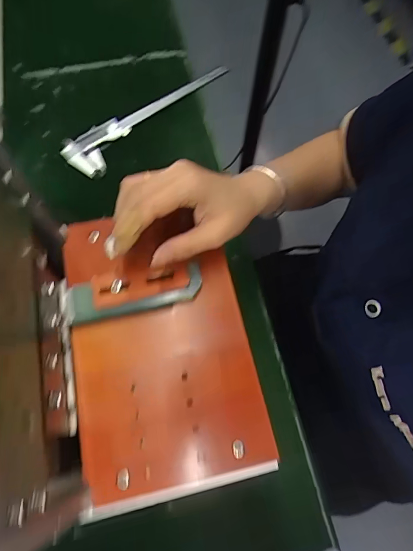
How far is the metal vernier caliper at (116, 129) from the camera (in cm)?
51.7
